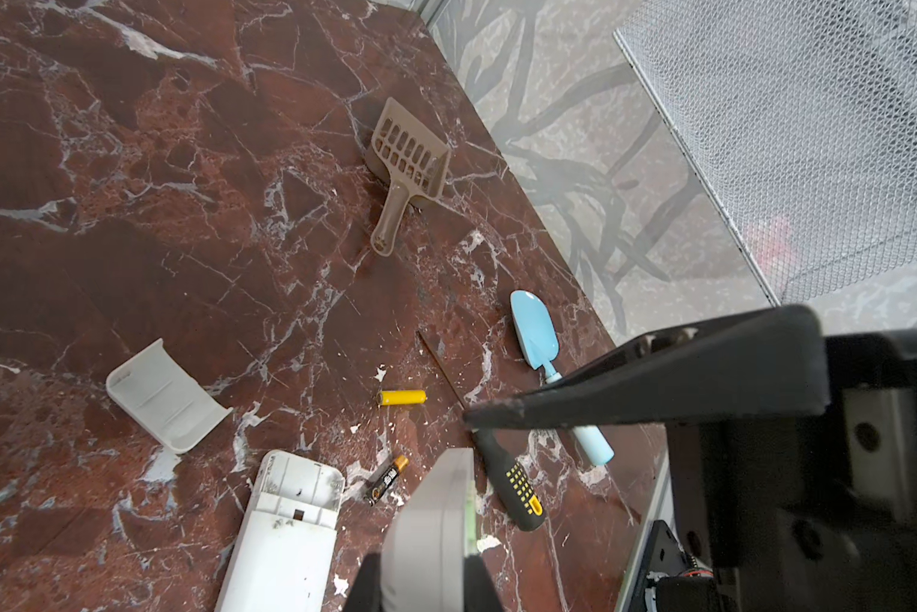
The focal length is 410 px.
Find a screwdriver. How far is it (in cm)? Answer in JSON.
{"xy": [508, 479], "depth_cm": 34.7}
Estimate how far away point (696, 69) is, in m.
0.461
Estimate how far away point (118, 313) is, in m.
0.233
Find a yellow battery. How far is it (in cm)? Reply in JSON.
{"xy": [391, 397], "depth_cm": 31.9}
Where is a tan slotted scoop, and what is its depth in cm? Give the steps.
Position in the image: (408, 156)
Opposite edges: (371, 171), (439, 195)
Apparent span = √((439 - 371)² + (195 - 171)²) = 72 px
Physical span ≈ 7.8 cm
Distance = focal length · physical span / apparent span = 410 · 7.8 / 72 = 44.4 cm
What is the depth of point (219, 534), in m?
0.226
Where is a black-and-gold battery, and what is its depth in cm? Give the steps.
Position in the image: (379, 487)
Opposite edges: (367, 501), (404, 456)
Apparent span = √((404 - 367)² + (501 - 456)²) = 58 px
Physical span ≈ 4.1 cm
Distance = focal length · physical span / apparent span = 410 · 4.1 / 58 = 29.0 cm
